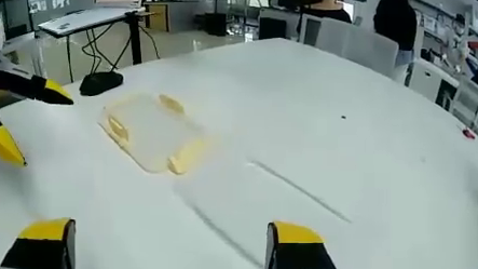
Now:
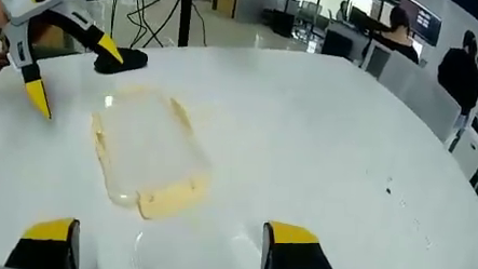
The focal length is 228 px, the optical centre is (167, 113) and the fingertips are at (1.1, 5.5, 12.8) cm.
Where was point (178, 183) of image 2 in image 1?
[190, 146]
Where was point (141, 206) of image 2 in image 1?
[174, 166]
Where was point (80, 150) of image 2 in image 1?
[102, 148]
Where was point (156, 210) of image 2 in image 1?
[184, 165]
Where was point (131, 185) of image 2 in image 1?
[156, 157]
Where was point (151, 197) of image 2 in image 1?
[176, 157]
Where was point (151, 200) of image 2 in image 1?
[177, 159]
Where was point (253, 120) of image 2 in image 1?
[224, 97]
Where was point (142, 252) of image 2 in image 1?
[186, 192]
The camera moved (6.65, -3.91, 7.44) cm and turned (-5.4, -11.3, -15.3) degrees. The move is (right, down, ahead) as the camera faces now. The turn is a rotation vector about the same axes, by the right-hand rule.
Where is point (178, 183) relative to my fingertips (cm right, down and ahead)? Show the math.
Match in image 1: (190, 146)
Lens distortion: small
Without the rotation = (190, 146) rotated by (5.4, 11.3, 15.3) degrees = (229, 136)
Shift in x = 229 - 178 = 51 px
Pixels from centre = 229 - 167 = 62 px
Depth = (focal length * move right - pixels from centre * move ahead) / shift = (228 * 6.65 - 62 * 7.44) / 51 = (1516.2 - 461.28) / 51 = 1054.92 / 51 = 20.7 cm
Right of the camera ≈ 1.1 cm
Down from the camera ≈ 6.6 cm
Offset = (right, down, depth) - fingertips = (1.1, 6.6, 20.7) - (1.1, 5.5, 12.8) = (0.0, 1.1, 7.9) cm
Would the fingertips close on that exact spot? no
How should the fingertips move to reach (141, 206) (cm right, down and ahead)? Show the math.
Match in image 1: (174, 166)
Lens distortion: small
Without the rotation = (174, 166) rotated by (5.4, 11.3, 15.3) degrees = (207, 151)
Shift in x = 207 - 141 = 66 px
Pixels from centre = 207 - 167 = 40 px
Depth = (focal length * move right - pixels from centre * move ahead) / shift = (228 * 6.65 - 40 * 7.44) / 66 = (1516.2 - 297.6) / 66 = 1218.6 / 66 = 18.5 cm
Right of the camera ≈ -2.2 cm
Down from the camera ≈ 8.1 cm
Offset = (right, down, depth) - fingertips = (-2.2, 8.1, 18.5) - (1.1, 5.5, 12.8) = (-3.3, 2.6, 5.7) cm
Would the fingertips close on that exact spot? no
